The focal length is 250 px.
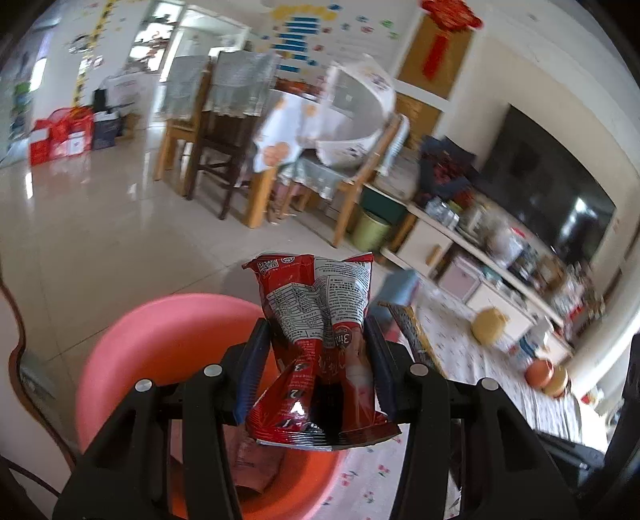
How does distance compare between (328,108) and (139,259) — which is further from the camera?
(328,108)

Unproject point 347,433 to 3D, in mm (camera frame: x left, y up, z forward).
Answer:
(-12, -68, 79)

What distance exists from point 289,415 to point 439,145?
168.1 cm

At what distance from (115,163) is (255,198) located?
1508mm

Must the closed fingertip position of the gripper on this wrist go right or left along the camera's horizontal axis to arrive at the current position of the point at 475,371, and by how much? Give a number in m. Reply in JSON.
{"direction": "right", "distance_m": 0.292}

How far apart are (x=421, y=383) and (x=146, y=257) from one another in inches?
44.90

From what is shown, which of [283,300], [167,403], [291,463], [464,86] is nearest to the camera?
[167,403]

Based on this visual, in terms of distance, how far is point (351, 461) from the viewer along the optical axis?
0.18 m

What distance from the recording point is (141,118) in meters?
2.08

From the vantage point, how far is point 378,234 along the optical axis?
5.142 feet

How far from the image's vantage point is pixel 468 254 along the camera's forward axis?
133.7 centimetres

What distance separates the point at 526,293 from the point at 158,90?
416.4 cm

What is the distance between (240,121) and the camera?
1044mm

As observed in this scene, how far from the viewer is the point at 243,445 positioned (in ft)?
0.69

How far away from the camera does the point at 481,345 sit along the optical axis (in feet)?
1.38

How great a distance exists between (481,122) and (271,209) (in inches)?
63.39

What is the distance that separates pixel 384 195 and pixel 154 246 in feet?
4.42

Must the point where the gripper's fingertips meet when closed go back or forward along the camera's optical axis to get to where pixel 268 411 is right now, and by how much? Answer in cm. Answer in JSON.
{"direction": "back", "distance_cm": 5.0}

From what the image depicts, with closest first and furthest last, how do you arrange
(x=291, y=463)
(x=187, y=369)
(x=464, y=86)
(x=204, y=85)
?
1. (x=291, y=463)
2. (x=187, y=369)
3. (x=204, y=85)
4. (x=464, y=86)

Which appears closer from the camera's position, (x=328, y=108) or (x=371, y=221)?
(x=328, y=108)

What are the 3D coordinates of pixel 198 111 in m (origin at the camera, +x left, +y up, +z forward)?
(0.645, 0.820, 1.048)

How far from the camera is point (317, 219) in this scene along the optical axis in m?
1.81

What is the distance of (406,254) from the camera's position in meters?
1.47

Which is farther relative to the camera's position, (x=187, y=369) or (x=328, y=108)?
(x=328, y=108)

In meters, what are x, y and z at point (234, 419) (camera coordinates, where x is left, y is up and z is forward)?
(0.026, -0.050, 0.063)

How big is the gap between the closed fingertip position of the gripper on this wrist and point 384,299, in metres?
0.33

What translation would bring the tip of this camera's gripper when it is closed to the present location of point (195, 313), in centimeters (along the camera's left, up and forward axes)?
(11.8, -1.6, 8.7)
